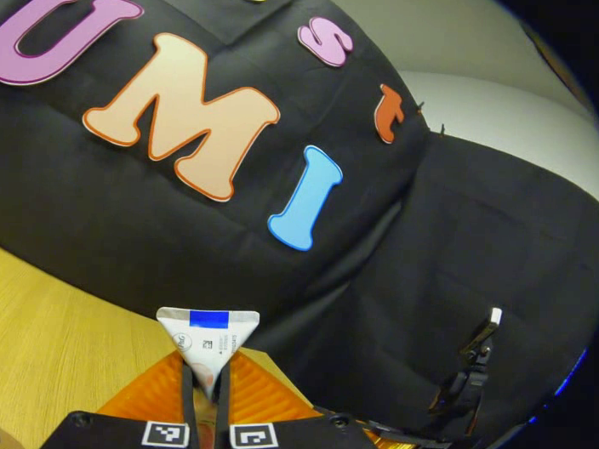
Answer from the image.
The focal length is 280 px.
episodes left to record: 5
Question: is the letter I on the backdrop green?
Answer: No, it's blue.

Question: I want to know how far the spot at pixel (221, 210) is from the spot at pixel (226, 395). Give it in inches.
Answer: roughly 20.0 inches

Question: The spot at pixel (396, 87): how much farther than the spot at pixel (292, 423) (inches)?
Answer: roughly 31.1 inches

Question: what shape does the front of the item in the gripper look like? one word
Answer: Triangle

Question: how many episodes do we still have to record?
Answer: There are 5 episodes left to record.

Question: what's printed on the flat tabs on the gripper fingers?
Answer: They have black and white square marker patterns on them.

